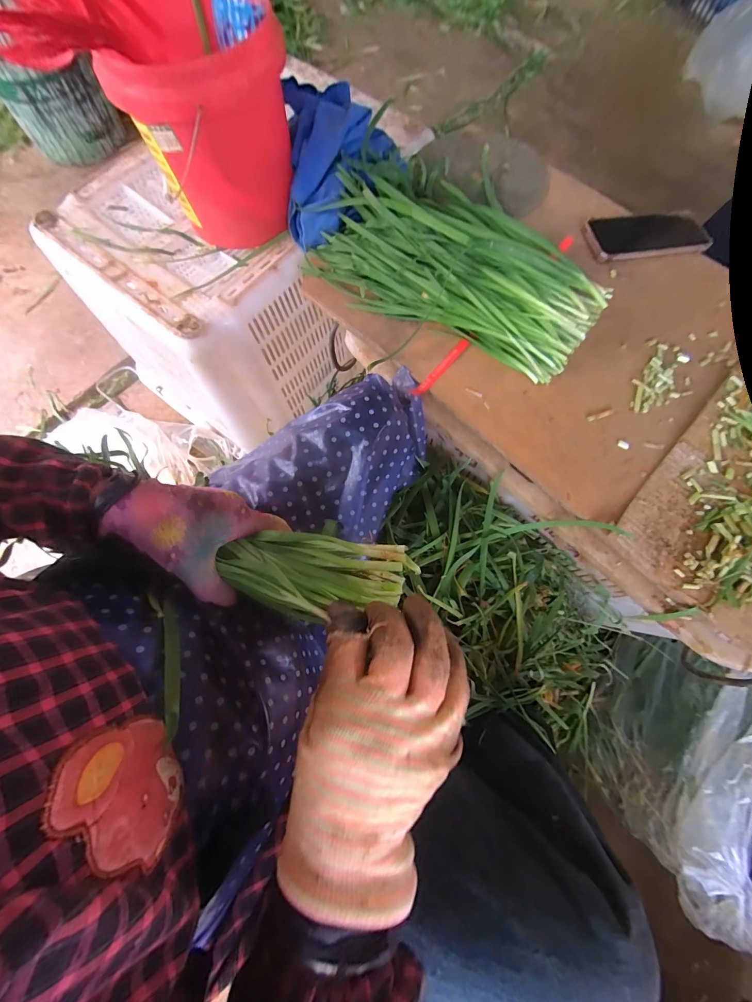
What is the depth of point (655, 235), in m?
0.497
